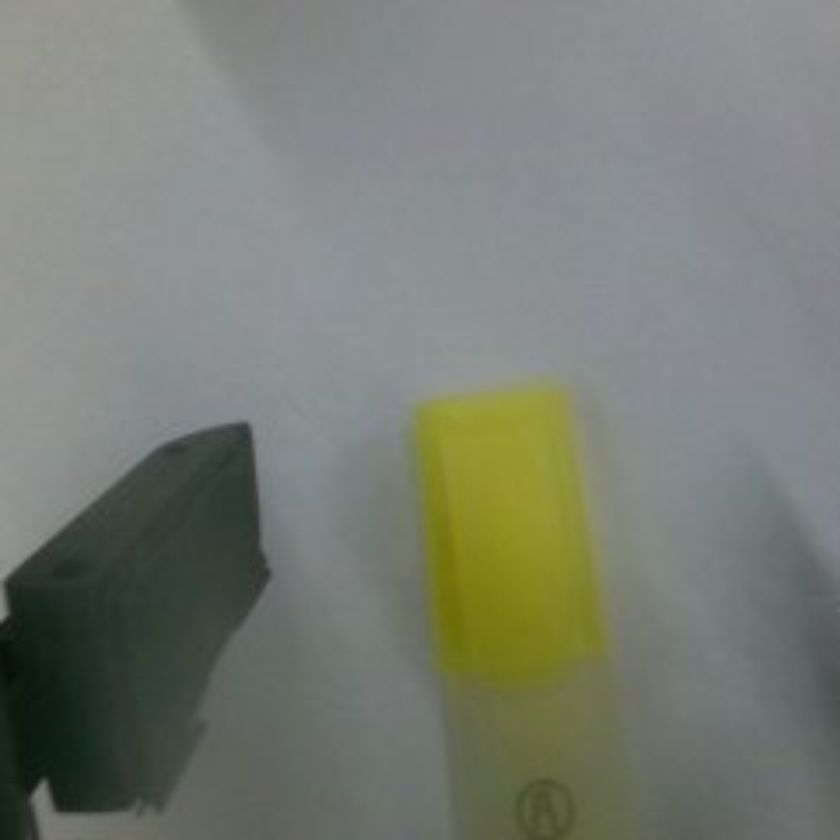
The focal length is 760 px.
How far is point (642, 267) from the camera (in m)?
0.131
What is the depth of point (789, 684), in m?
0.112
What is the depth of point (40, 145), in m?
0.144
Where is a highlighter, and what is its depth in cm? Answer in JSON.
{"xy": [540, 778], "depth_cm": 11.1}
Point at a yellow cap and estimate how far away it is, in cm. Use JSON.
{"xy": [519, 624], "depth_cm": 10.5}
